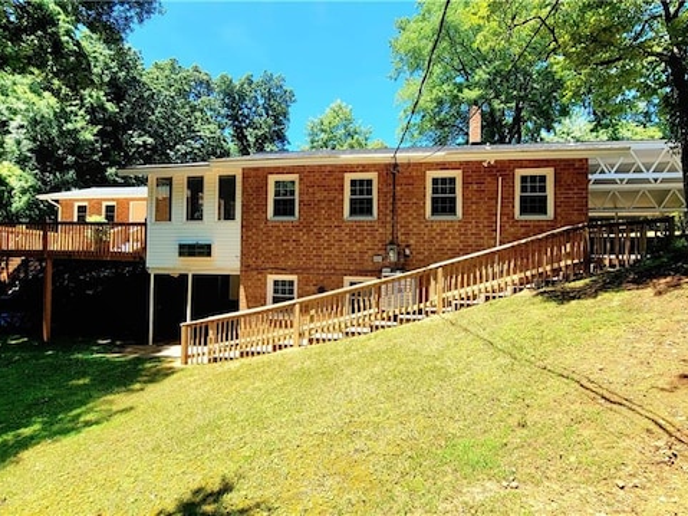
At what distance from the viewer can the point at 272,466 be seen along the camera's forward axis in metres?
5.26

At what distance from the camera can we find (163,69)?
38.7m

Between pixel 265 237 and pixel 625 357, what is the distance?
10002mm

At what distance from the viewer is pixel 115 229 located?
15482mm

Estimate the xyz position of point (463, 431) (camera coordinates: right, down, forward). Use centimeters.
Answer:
(134, 195, 499)

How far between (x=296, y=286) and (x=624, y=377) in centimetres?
931

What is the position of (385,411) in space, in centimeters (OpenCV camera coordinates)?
(56, 205, 597)

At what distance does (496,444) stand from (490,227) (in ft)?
27.1

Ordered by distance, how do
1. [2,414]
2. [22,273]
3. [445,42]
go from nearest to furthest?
1. [2,414]
2. [22,273]
3. [445,42]

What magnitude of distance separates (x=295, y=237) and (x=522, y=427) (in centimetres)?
950

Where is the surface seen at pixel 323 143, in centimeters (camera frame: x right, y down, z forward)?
(-184, -1077, 4216)

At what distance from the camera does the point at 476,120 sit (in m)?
14.7

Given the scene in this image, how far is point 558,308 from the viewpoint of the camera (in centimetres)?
845

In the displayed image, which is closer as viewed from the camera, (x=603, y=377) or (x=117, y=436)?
(x=603, y=377)

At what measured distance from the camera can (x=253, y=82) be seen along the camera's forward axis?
44.0m

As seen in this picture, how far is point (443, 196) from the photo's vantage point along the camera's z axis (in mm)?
12466

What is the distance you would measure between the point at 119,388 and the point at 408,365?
6656mm

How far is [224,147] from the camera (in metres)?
38.3

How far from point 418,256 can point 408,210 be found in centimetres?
132

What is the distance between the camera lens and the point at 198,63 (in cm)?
4362

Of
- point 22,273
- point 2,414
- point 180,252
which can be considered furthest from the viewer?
point 22,273

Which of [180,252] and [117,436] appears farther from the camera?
[180,252]
